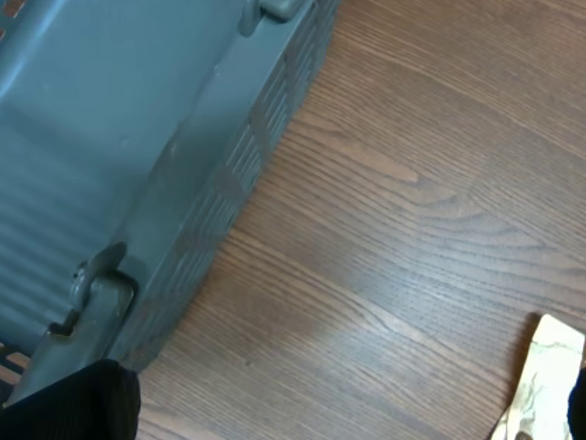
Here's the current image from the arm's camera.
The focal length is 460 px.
- side shift to align with the grey slotted plastic basket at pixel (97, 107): 223 mm to the left.
